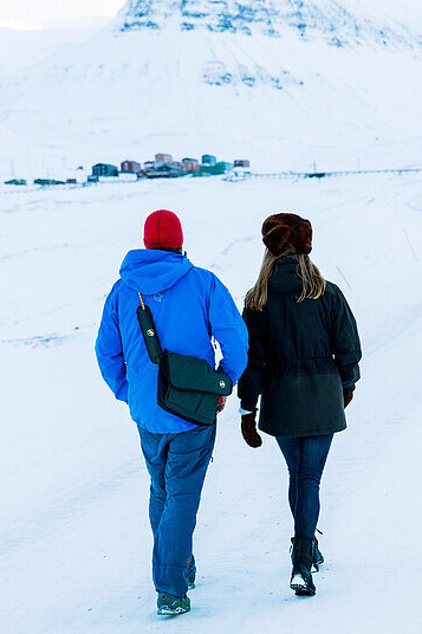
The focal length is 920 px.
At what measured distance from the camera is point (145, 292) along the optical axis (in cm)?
484

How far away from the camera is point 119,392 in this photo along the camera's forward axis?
5.14 meters

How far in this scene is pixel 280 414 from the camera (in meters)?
5.02

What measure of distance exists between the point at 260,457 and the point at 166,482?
126 inches

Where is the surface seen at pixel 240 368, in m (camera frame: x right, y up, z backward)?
(0.16, -0.27, -4.86)

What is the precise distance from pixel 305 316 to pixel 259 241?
2552 centimetres

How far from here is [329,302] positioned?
507 cm

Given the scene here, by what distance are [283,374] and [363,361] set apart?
267 inches

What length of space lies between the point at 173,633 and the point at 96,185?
7438 cm

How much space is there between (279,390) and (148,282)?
3.08 ft

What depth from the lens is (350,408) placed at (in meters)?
9.32

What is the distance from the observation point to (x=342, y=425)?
5.10 metres

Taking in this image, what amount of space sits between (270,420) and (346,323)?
2.26 ft

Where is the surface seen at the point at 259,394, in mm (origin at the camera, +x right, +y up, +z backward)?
(273, -436, -5144)

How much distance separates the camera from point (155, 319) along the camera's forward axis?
4.89 metres

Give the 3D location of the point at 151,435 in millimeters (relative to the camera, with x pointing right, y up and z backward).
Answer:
(-316, -642, -4992)

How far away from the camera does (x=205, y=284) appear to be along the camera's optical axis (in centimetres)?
491

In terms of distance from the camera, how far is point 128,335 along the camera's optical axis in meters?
4.97
